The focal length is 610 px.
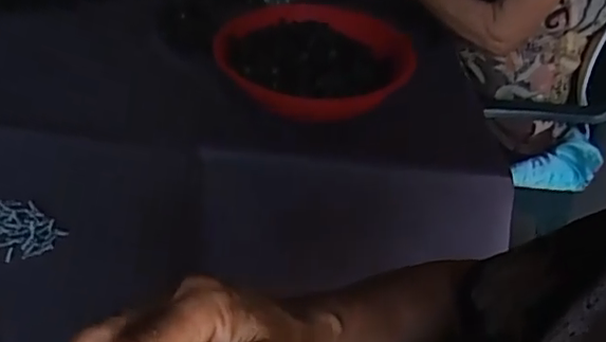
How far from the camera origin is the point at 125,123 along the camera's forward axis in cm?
104.1

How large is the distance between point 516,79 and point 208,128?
491 mm

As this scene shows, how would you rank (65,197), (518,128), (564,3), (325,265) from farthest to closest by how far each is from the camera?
(518,128), (564,3), (325,265), (65,197)

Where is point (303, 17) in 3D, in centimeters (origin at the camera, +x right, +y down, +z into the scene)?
(0.0, -21.5, 84.8)

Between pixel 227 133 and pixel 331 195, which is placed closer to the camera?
pixel 331 195

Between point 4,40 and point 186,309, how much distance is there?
92.8 cm

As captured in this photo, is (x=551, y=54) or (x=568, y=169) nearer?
(x=551, y=54)

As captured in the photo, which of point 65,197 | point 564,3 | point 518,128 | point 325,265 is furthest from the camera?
point 518,128

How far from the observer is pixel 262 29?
31.67 inches

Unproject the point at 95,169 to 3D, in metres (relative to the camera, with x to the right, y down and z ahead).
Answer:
(-0.209, -0.001, 0.615)

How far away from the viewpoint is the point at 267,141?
1.004 metres

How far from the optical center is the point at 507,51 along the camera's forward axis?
2.983 feet

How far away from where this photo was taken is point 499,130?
38.10 inches

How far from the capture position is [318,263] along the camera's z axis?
2.308 feet

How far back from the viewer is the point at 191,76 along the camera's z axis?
92.2 centimetres

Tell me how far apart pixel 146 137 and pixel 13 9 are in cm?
31.1

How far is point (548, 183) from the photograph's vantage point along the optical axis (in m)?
1.025

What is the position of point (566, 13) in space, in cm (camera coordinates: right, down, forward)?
(37.5, -22.5, 86.4)

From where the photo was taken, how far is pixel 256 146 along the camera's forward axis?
1.008m

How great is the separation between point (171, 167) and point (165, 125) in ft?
1.250

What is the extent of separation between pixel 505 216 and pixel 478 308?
13.82 inches

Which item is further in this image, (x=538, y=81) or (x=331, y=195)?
(x=538, y=81)

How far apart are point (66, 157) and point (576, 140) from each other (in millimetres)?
801
